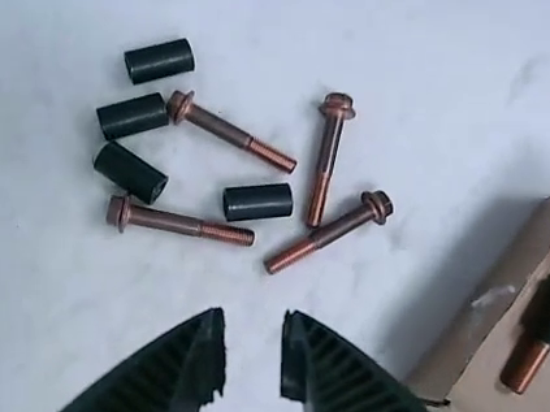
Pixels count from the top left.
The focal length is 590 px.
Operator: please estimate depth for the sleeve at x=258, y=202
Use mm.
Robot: 300 millimetres.
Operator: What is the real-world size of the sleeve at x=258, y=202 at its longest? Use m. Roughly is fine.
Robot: 0.04 metres.
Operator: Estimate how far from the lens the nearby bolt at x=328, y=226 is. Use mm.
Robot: 309 millimetres.
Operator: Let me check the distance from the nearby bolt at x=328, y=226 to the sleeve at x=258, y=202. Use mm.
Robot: 40 millimetres.
